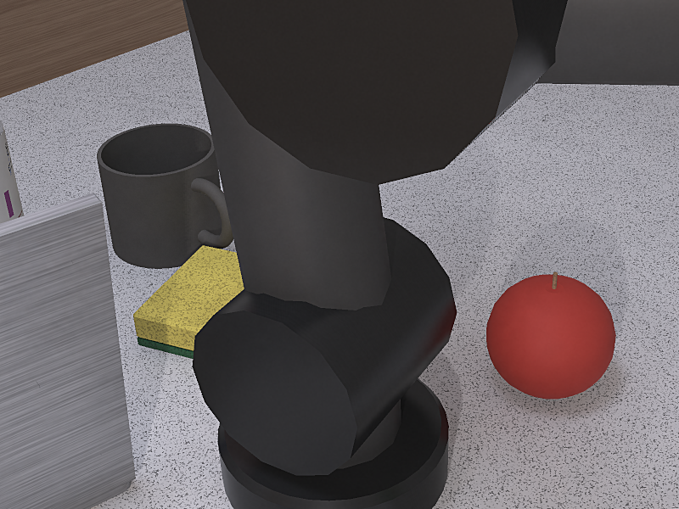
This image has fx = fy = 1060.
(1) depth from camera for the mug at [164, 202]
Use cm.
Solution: 74.6 centimeters
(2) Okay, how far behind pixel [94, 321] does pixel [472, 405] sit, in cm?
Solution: 13.4 centimeters
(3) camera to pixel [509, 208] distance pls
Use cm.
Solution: 82.9 centimeters
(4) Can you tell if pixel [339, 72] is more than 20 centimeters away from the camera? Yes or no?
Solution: Yes
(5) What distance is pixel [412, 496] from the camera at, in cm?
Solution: 53.8 centimeters
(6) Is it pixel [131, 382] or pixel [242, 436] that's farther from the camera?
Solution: Pixel [131, 382]
